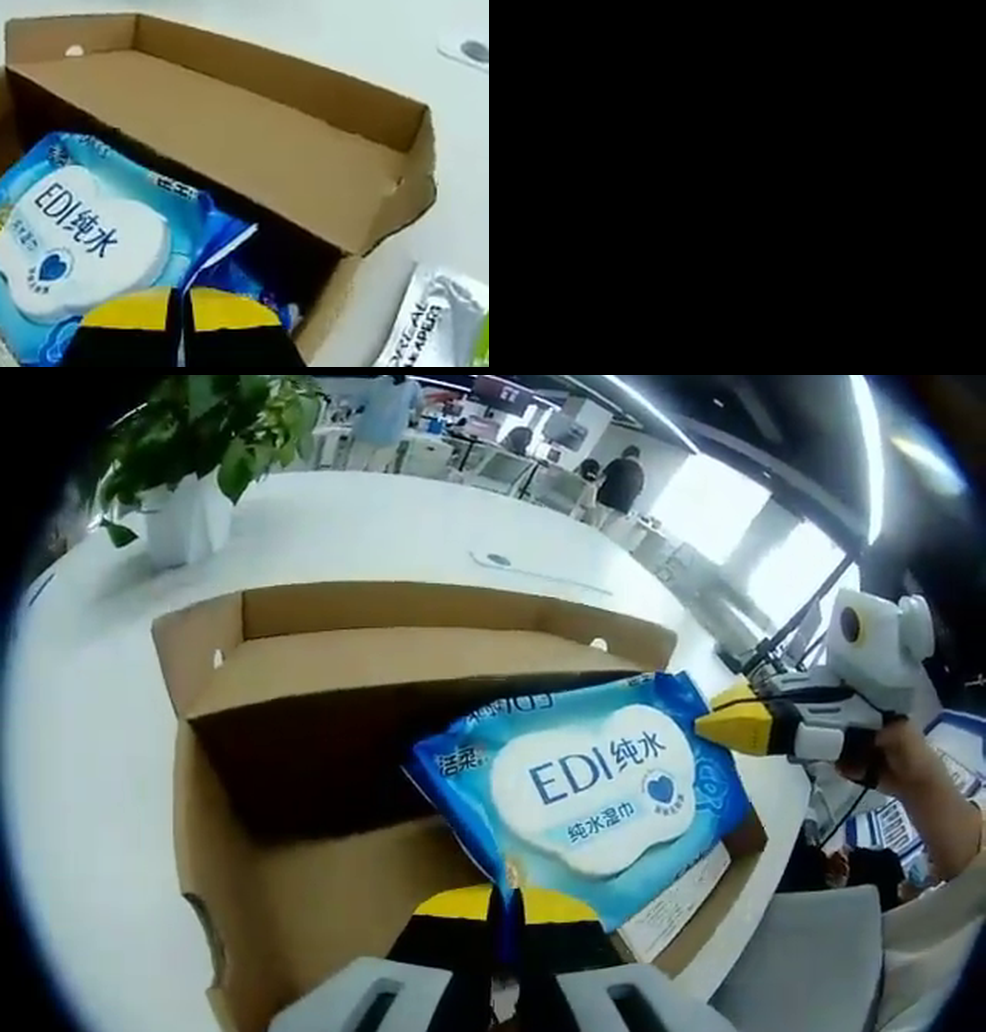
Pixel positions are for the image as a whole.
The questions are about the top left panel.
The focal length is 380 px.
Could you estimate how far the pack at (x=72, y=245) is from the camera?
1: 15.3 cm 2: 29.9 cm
1
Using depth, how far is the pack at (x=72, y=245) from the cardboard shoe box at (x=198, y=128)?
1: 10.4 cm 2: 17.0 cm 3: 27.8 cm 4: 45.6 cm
1
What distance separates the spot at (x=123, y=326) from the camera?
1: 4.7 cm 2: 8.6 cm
2
